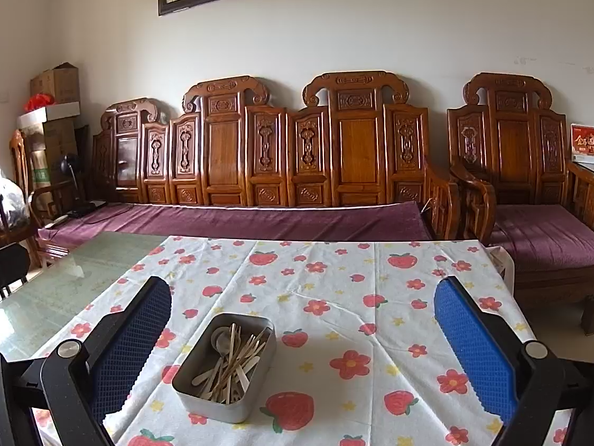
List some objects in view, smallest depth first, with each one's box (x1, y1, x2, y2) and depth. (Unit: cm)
- purple seat cushion: [38, 202, 432, 250], 130.7 cm
- carved wooden sofa: [88, 71, 459, 239], 155.9 cm
- cardboard box: [30, 63, 80, 104], 175.4 cm

